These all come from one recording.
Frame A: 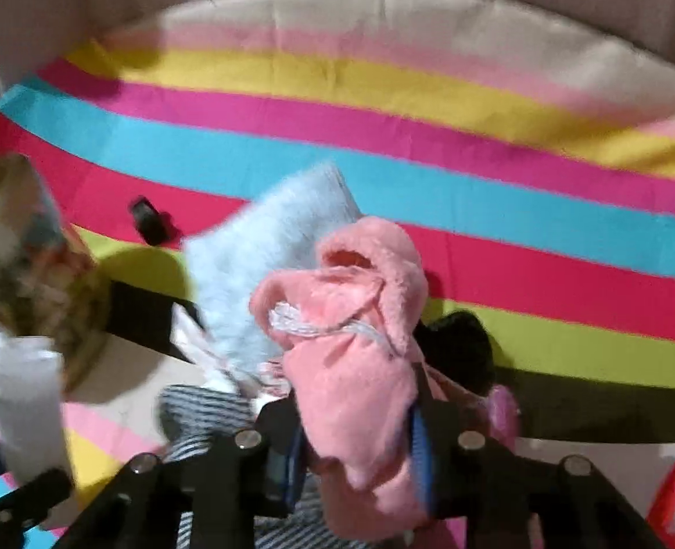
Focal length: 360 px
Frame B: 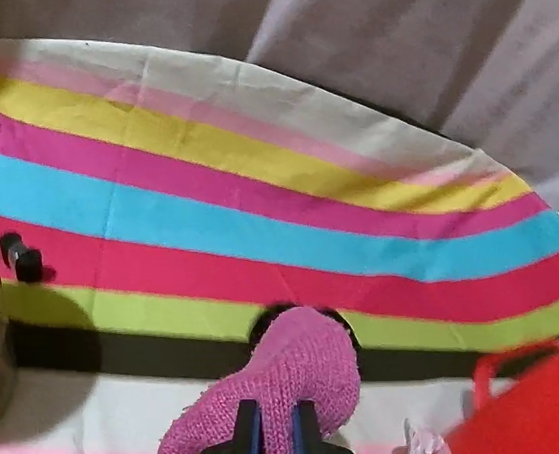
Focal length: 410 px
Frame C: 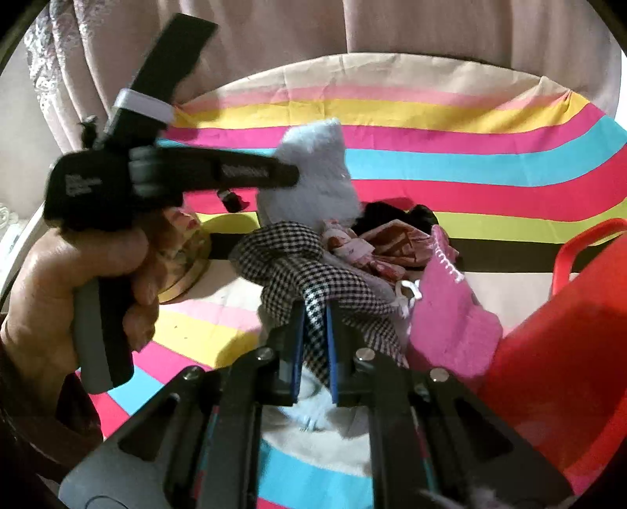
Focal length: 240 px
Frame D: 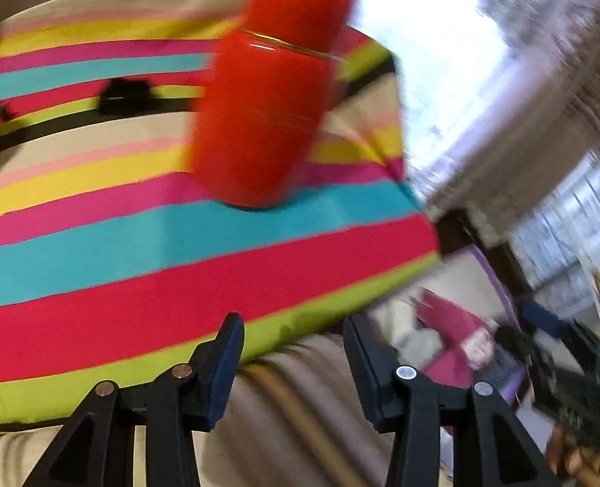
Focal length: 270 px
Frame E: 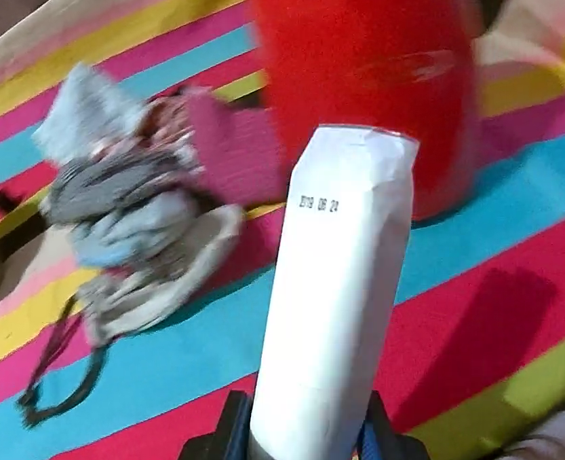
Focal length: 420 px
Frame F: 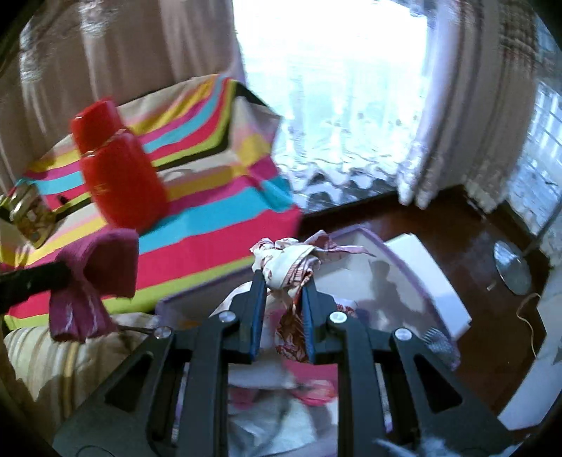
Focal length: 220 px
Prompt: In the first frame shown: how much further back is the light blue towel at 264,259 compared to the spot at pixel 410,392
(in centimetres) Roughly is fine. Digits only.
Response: 8

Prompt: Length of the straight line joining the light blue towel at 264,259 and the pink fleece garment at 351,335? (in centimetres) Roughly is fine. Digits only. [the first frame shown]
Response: 8

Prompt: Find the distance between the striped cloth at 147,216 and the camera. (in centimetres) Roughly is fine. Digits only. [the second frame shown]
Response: 41

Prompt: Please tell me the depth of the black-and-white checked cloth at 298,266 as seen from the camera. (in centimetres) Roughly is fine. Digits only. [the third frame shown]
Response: 14

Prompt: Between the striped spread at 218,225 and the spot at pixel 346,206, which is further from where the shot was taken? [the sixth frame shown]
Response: spot at pixel 346,206

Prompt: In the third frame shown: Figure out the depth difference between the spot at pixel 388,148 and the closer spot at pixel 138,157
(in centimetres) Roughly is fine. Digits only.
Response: 28

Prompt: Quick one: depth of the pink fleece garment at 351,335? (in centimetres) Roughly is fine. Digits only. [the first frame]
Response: 8

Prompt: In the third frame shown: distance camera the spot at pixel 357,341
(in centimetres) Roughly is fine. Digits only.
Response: 9

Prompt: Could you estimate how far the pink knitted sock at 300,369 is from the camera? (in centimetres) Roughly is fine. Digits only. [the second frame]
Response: 11

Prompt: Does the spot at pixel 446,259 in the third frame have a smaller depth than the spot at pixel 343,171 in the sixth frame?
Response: yes

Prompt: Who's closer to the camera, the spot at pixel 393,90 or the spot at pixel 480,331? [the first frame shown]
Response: spot at pixel 480,331

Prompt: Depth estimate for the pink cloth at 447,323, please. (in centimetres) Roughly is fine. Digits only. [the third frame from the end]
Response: 31

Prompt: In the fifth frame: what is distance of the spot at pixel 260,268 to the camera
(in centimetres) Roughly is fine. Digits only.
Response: 26

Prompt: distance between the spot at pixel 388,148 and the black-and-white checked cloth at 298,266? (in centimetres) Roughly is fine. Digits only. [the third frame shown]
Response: 29

